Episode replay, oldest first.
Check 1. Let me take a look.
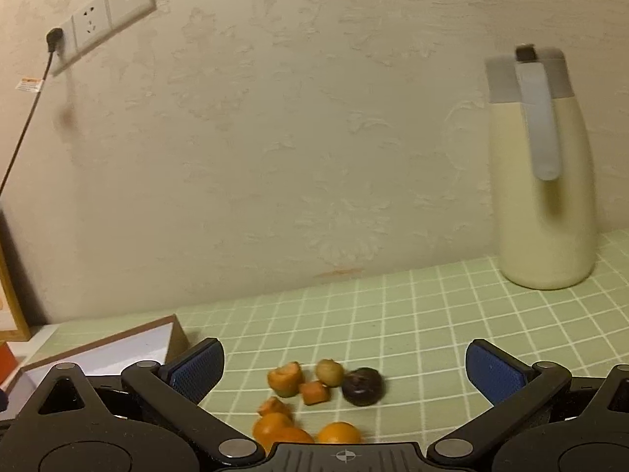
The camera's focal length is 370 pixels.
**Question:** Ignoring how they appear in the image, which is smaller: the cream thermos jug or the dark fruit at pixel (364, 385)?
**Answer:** The dark fruit

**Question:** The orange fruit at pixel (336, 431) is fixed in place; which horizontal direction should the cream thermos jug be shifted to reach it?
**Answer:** Left

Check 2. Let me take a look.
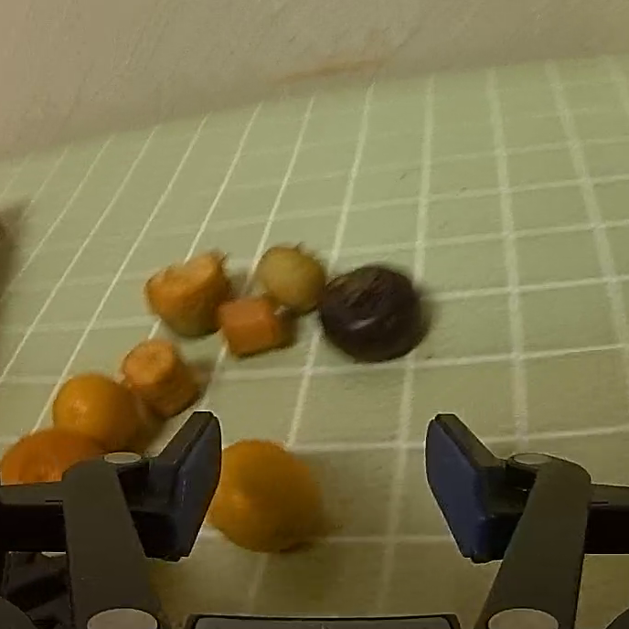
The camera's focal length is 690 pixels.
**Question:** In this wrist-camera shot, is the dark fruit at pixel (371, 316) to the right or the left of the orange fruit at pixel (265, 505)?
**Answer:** Right

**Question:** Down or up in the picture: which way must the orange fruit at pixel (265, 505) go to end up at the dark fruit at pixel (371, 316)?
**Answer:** Up

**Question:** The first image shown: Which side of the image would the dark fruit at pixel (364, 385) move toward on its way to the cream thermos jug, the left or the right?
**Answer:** Right

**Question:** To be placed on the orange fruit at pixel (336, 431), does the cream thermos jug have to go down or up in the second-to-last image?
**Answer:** Down

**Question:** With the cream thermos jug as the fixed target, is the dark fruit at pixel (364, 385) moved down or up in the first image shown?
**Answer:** Up

